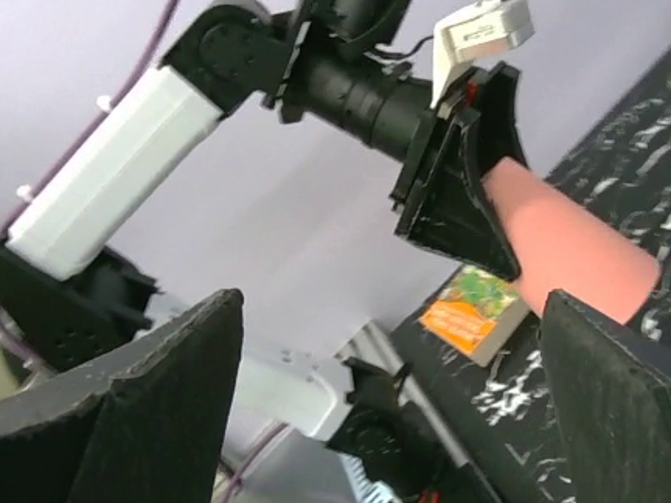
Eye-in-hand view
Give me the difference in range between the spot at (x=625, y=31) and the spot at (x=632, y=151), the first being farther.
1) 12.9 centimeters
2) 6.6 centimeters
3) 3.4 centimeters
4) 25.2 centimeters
1)
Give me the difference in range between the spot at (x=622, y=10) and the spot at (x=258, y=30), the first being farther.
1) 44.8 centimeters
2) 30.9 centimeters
1)
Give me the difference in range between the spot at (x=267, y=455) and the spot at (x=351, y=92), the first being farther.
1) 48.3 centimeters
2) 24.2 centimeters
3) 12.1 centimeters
1)
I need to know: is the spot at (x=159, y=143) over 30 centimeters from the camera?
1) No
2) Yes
2)
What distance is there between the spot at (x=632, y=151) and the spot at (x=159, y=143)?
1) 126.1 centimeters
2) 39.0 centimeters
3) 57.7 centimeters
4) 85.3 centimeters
3)
